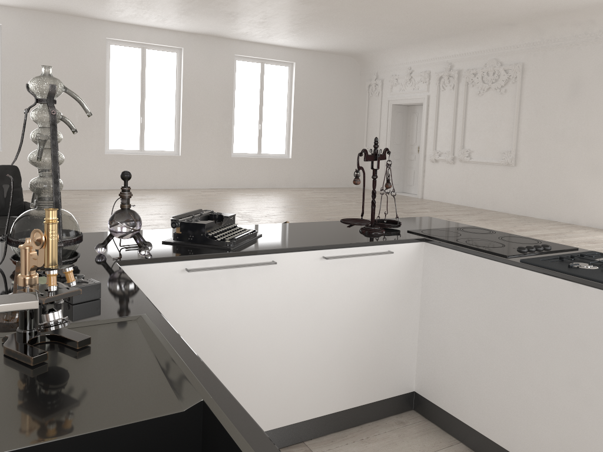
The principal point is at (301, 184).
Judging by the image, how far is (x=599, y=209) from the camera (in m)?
9.28

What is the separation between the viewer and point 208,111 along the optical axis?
13.1m

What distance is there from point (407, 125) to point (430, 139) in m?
1.68

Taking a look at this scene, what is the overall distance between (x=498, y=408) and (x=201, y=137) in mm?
11618

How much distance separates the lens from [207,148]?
1322 centimetres

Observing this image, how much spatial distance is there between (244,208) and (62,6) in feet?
18.2

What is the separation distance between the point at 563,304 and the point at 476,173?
10.2 m

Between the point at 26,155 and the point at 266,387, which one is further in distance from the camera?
the point at 26,155

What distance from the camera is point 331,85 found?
14.9 meters

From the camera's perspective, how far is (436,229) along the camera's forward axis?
110 inches

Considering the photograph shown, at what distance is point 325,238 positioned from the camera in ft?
7.99

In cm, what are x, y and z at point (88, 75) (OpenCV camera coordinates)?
(-477, -245, 1166)

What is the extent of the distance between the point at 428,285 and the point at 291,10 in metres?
8.45

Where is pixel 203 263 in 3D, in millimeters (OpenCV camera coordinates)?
(-375, 305, 1993)

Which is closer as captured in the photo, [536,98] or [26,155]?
[536,98]

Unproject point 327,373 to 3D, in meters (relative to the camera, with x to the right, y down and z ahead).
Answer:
(0.12, 0.85, 2.34)

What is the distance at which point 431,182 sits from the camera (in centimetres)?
1287

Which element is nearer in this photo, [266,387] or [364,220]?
[266,387]

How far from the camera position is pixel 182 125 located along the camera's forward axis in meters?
12.8

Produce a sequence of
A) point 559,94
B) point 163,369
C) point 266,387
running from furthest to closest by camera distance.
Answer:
point 559,94 > point 266,387 > point 163,369

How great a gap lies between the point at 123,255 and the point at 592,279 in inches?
66.8

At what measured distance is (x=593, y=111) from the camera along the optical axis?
30.7ft

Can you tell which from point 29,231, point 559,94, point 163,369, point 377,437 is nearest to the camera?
point 163,369
